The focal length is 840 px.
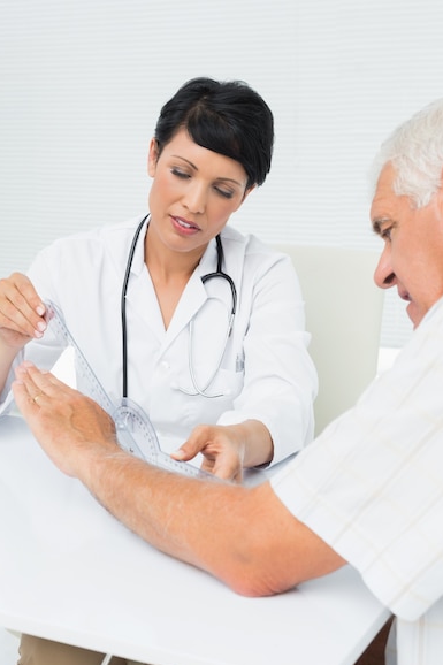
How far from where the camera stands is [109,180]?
4.12m

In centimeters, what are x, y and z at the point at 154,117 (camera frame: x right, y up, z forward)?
(-32, 102, 401)

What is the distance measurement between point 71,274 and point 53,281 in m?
0.04

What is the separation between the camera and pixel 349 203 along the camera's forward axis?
3660 millimetres

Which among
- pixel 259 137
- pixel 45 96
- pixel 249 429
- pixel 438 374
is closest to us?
pixel 438 374

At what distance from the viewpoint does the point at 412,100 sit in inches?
137

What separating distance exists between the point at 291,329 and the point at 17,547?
0.79 m

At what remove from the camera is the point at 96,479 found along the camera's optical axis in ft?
3.51

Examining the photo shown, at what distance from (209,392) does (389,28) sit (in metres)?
2.35

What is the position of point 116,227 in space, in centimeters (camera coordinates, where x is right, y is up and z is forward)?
(-23, 23, 183)

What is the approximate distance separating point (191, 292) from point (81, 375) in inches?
11.0

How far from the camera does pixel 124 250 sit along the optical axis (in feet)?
5.85

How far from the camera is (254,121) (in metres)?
1.65

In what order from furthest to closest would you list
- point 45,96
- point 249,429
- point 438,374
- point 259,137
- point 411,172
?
point 45,96 > point 259,137 > point 249,429 > point 411,172 > point 438,374

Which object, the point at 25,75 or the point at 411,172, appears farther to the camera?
the point at 25,75

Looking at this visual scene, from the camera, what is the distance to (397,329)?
11.9 feet

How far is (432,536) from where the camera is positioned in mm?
795

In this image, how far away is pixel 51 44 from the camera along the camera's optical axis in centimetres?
415

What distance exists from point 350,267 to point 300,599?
1.06 m

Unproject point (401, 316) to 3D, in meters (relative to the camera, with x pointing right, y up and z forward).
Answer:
(0.77, 0.07, 3.60)

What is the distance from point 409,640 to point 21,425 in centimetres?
89

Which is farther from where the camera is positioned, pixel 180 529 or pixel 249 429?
pixel 249 429

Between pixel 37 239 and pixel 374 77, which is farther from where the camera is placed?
pixel 37 239
